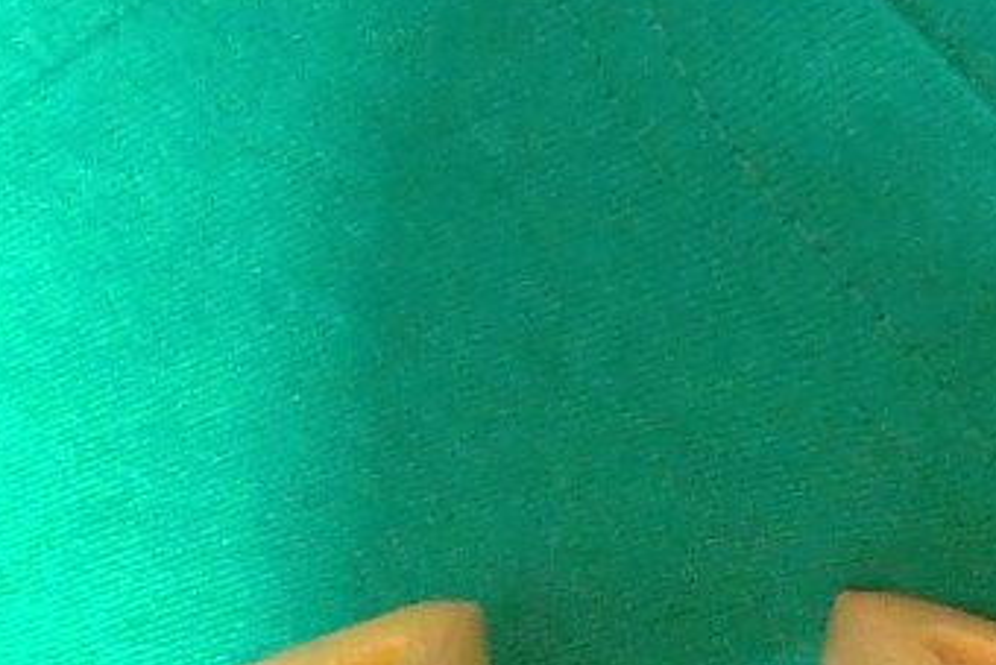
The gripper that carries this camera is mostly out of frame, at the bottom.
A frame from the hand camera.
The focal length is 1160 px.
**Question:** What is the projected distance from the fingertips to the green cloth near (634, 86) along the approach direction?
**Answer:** 1.6 cm.

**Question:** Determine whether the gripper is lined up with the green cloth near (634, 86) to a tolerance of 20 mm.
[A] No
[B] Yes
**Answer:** [A] No

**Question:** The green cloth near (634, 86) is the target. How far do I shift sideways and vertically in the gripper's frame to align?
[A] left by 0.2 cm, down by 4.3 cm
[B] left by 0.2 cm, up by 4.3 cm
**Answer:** [B] left by 0.2 cm, up by 4.3 cm

